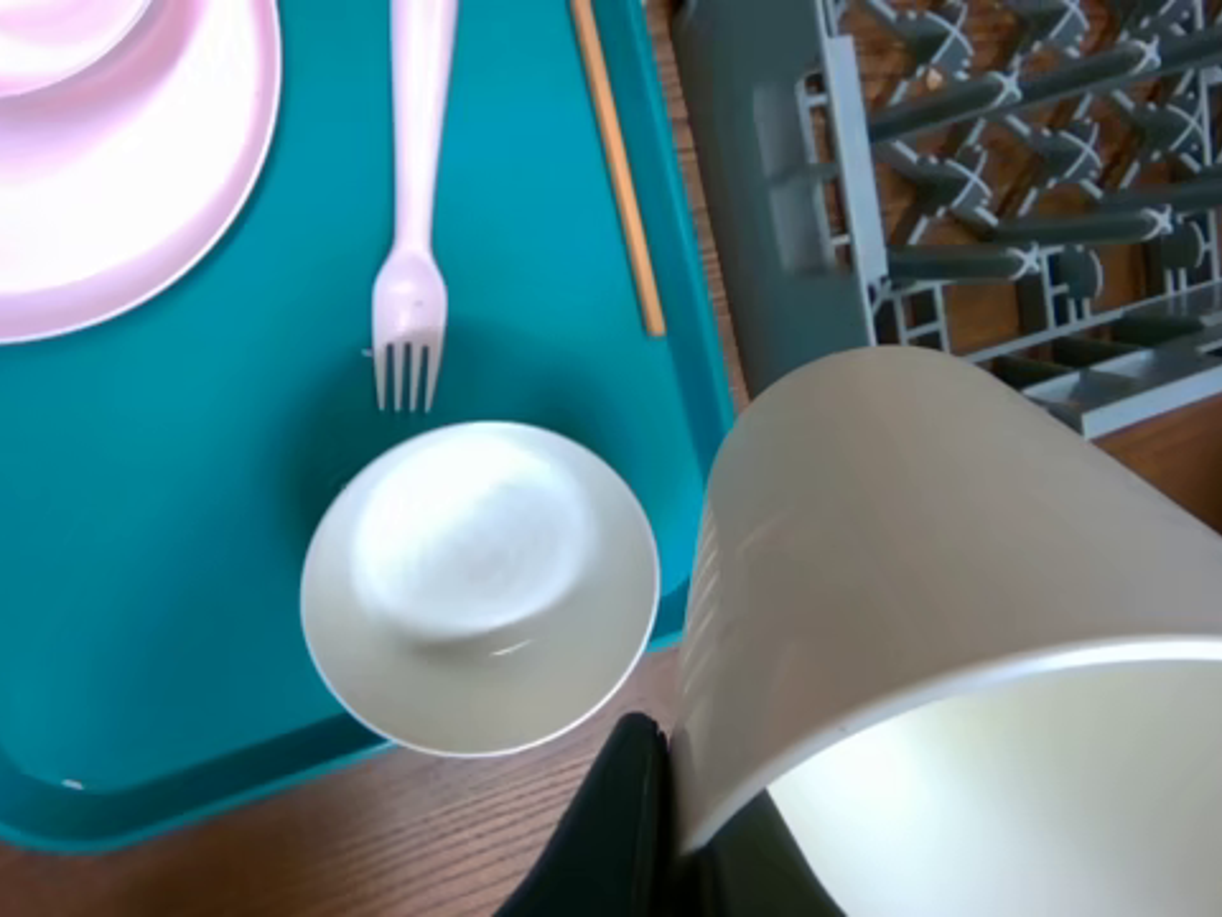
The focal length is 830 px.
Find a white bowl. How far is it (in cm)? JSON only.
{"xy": [482, 571], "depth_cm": 30.0}
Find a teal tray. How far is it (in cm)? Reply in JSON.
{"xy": [103, 469], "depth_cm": 27.8}
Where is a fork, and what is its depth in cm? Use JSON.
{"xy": [408, 291], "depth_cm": 28.8}
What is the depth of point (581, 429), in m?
0.322
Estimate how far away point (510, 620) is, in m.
0.312
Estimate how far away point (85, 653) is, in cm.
28.9
